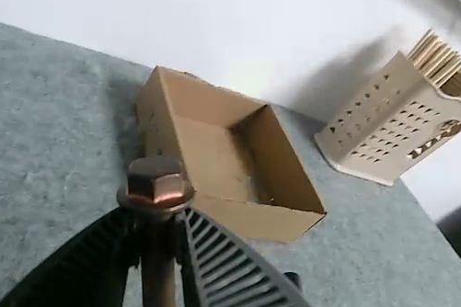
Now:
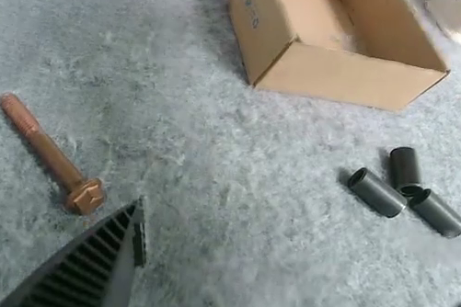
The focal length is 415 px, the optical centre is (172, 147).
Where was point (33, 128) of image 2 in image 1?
out of view
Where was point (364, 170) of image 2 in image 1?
hidden
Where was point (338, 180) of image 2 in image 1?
hidden
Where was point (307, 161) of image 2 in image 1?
hidden
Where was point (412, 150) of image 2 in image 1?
[297, 275]
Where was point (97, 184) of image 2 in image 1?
out of view
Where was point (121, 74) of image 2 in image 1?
[38, 212]
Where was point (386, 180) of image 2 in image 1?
hidden
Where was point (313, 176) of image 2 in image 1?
hidden
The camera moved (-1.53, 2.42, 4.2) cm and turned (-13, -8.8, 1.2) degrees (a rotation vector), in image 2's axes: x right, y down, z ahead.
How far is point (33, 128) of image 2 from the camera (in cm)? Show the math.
Match in image 1: out of view, so can't triangulate
Depth by eye ≈ 20.6 cm
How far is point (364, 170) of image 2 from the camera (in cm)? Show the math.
Match in image 1: hidden, so can't triangulate
Depth by eye ≈ 27.8 cm
